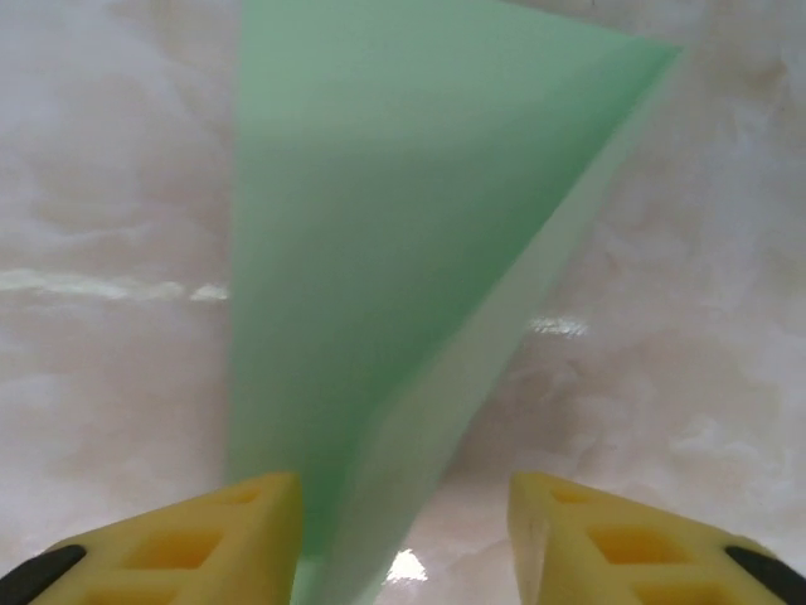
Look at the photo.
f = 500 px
[request] Could you work out how far sideways the hand has to go to line up with the paper plane @ (379,252)?
[reply] Left 0.6 centimetres.
[request] Would a 6 centimetres advance of the TCP along its approach vector fall short of the paper plane @ (379,252)?
[reply] No.
